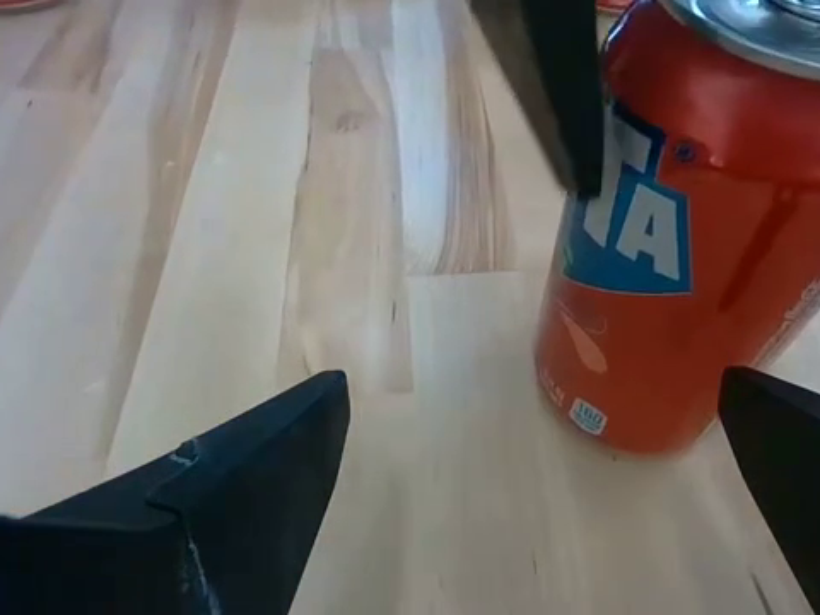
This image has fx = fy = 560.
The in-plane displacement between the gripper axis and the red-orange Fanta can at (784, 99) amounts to 0.033 meters right and 0.056 meters up.
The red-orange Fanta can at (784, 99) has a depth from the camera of 0.083 meters.
